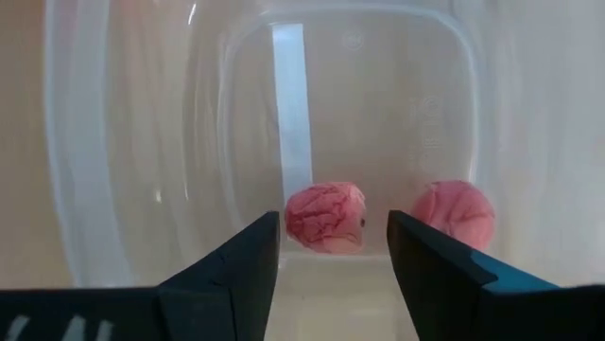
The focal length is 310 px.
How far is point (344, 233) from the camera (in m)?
0.113
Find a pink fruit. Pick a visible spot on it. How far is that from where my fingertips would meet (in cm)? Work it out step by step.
Where the fingertips would meet: pixel (339, 226), depth: about 10.9 cm
Pink fruit: pixel (326, 207), depth: about 11.3 cm
Ahead = object depth - fingertip depth = 11.3 - 10.9 = 0.4 cm
Right of the fingertips: about -0.4 cm
Down from the fingertips: about -0.6 cm
Total distance = sqrt(ahead^2 + right^2 + down^2) = sqrt(0.4^2 + (-0.4)^2 + (-0.6)^2) = 0.8 cm
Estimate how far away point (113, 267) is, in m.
0.136
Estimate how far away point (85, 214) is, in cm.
13.4
